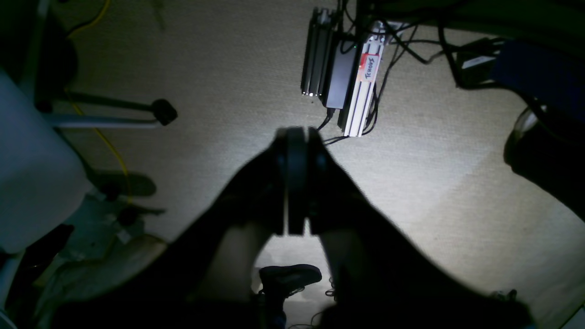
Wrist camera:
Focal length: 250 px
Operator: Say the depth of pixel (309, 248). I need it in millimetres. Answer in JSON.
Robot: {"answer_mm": 1242}
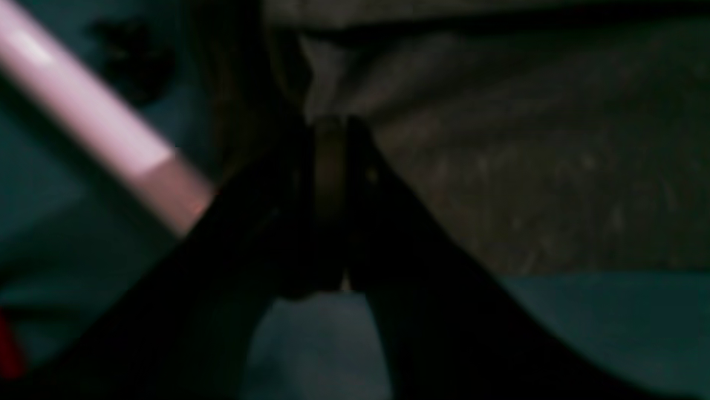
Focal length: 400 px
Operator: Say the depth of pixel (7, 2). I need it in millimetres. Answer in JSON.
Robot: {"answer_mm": 112}
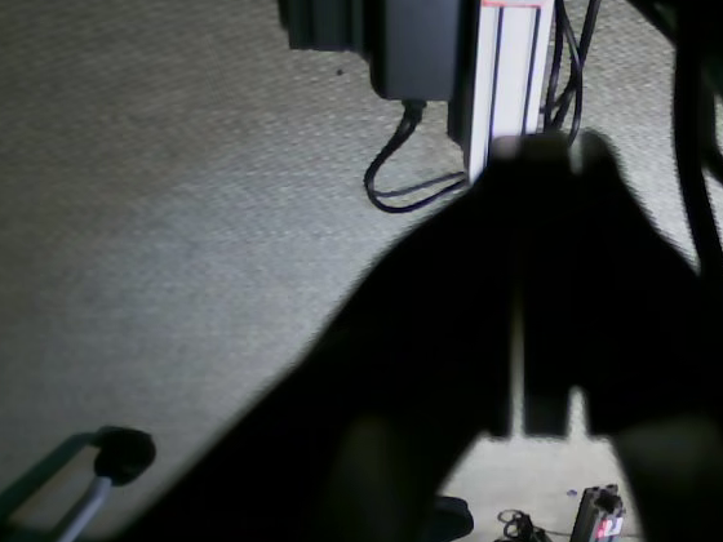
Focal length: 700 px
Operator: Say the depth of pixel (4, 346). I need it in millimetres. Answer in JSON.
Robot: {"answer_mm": 938}
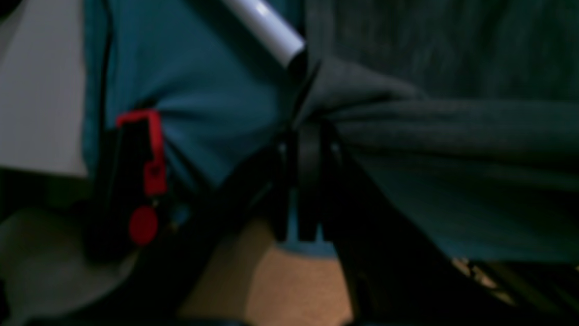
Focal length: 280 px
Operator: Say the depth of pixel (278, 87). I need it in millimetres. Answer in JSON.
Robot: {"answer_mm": 178}
